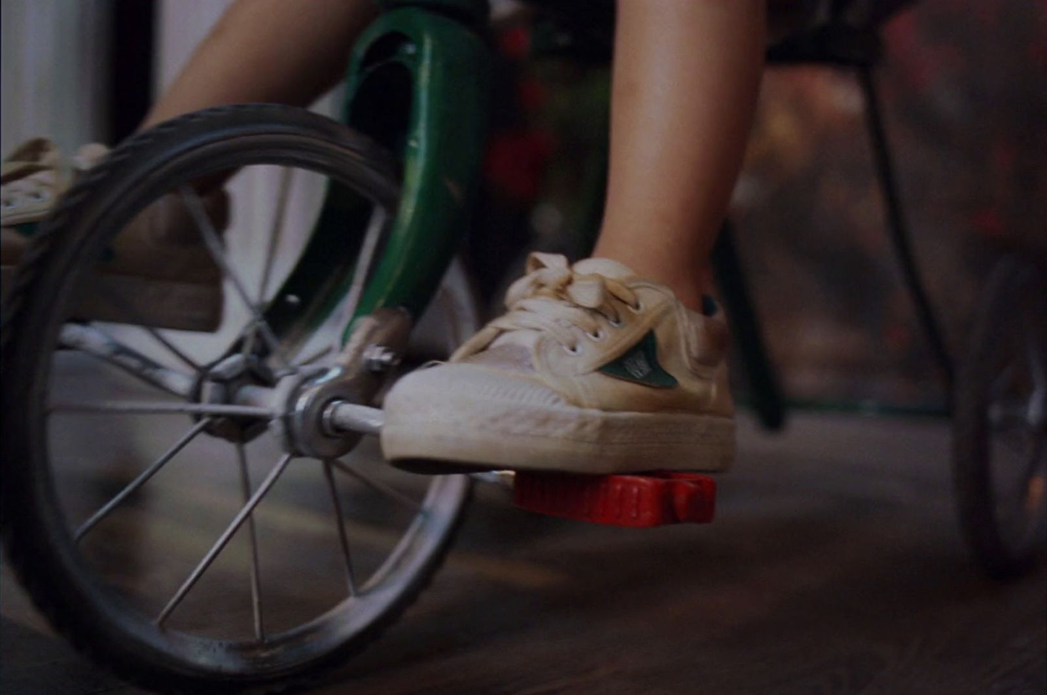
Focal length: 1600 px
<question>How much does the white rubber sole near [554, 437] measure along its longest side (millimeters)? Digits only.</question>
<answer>161</answer>
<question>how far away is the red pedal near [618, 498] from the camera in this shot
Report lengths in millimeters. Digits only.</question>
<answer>738</answer>
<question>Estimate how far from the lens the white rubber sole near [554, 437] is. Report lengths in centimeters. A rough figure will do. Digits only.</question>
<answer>73</answer>
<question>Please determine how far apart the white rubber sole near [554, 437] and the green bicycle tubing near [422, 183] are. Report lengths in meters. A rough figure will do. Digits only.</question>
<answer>0.19</answer>
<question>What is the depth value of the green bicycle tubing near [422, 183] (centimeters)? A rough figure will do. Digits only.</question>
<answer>85</answer>
